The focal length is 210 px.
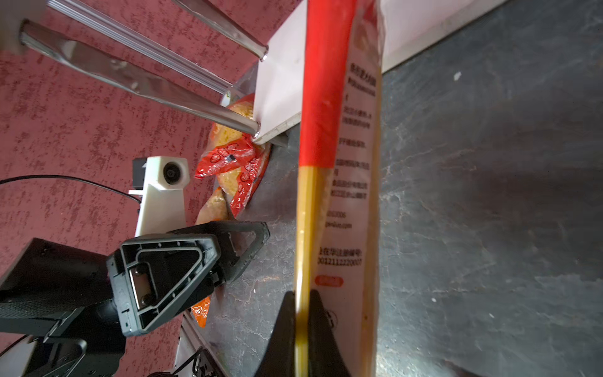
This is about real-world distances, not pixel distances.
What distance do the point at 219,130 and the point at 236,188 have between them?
127mm

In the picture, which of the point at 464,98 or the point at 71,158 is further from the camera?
the point at 71,158

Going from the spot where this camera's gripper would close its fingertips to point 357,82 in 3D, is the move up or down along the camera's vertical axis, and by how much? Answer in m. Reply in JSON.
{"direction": "up", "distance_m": 0.084}

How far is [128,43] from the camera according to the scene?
2.021ft

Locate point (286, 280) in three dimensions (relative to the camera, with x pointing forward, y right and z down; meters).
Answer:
(0.340, -0.019, 0.146)

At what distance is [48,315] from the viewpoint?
185 millimetres

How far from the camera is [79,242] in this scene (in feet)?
1.741

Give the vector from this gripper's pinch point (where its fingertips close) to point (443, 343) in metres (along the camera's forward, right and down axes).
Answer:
(0.084, 0.124, 0.076)

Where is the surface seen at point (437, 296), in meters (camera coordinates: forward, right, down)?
(0.188, 0.124, 0.094)

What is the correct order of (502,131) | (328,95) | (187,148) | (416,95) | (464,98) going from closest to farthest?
(328,95), (502,131), (464,98), (416,95), (187,148)

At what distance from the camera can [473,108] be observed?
19.6 cm

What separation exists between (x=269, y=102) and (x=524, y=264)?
35.2 centimetres

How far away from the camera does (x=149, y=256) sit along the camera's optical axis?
161mm

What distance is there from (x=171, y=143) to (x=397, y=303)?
2.390 feet

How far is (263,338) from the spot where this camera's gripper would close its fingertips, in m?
0.329

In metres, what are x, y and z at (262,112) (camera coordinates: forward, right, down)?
(0.380, -0.064, -0.118)

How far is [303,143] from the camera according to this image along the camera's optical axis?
76 millimetres

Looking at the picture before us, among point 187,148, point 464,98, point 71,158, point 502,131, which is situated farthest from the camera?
point 187,148

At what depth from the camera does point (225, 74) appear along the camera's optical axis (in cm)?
75.4

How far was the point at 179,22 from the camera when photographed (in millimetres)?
573

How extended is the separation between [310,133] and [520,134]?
0.649 ft

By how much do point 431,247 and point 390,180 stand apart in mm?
76

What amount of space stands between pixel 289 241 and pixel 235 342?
23.4 cm

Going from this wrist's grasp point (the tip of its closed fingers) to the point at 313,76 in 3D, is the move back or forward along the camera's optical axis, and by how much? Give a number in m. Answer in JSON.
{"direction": "back", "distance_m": 0.020}

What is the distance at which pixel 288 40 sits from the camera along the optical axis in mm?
357

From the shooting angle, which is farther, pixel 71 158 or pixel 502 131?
pixel 71 158

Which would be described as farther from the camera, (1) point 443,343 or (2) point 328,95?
(1) point 443,343
